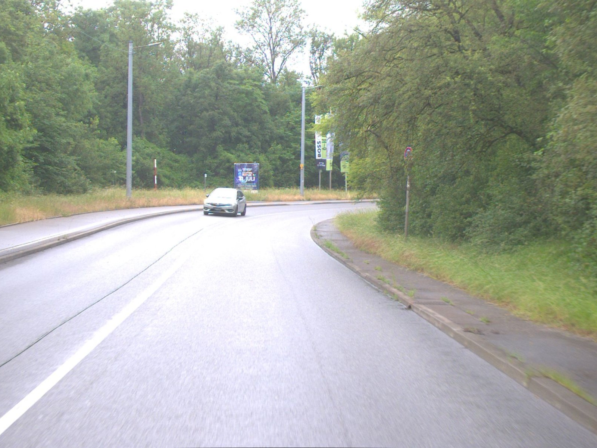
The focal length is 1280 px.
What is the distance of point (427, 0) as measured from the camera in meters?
34.7

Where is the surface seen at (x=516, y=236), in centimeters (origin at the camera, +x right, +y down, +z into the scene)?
(504, 28, 2964)

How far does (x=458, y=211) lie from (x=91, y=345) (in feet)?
75.6

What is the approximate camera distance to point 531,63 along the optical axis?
30056 millimetres

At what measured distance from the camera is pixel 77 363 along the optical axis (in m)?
11.8

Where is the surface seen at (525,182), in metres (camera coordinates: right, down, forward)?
(5.51, -1.01, 31.15)

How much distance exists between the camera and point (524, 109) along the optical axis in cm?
2873

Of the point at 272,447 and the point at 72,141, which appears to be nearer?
the point at 272,447

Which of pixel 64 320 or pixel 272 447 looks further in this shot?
pixel 64 320

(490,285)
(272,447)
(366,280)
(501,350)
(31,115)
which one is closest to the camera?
(272,447)

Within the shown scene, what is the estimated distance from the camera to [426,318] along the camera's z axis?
1740 centimetres

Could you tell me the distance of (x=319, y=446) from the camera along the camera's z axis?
8.13 meters

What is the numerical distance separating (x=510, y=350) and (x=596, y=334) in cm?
205

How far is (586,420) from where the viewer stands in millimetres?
8905

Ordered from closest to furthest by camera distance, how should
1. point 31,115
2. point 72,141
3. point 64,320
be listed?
point 64,320, point 31,115, point 72,141

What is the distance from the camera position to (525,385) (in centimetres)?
1088

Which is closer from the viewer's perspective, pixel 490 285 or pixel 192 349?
pixel 192 349

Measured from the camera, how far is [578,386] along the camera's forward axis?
9946 millimetres

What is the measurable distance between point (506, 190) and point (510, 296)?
12.1 metres

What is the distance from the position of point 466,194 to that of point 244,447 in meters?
27.9

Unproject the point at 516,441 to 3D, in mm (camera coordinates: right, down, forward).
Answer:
(1408, 1396, 8291)

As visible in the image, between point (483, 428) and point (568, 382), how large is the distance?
5.27 feet

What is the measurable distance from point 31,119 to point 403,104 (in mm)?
26076
